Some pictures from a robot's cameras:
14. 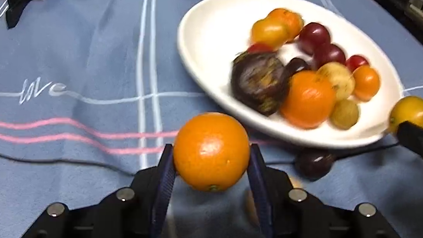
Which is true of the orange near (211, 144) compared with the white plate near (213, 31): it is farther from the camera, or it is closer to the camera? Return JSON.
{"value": "closer"}

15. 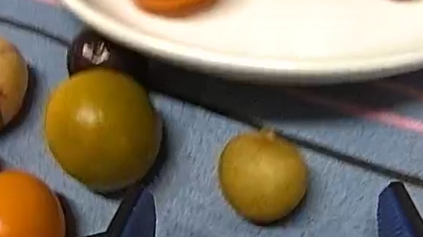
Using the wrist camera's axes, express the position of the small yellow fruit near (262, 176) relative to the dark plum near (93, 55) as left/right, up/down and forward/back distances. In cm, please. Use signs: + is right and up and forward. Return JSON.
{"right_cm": 6.2, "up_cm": -3.6, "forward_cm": -3.1}

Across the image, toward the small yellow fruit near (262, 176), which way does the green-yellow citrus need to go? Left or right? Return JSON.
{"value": "right"}

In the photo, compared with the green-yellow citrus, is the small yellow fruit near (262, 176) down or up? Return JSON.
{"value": "down"}

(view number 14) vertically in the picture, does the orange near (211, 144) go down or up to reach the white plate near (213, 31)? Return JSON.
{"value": "up"}

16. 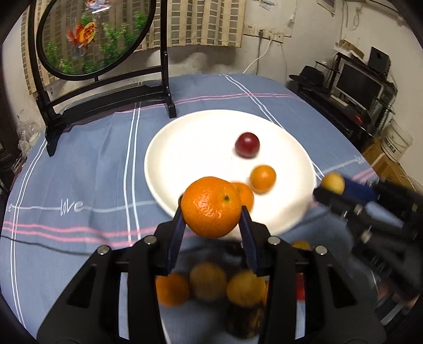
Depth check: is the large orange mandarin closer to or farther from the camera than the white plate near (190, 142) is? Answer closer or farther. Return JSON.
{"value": "closer"}

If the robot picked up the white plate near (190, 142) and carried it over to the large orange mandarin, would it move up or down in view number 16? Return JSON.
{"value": "down"}

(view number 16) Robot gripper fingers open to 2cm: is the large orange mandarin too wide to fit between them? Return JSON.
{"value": true}

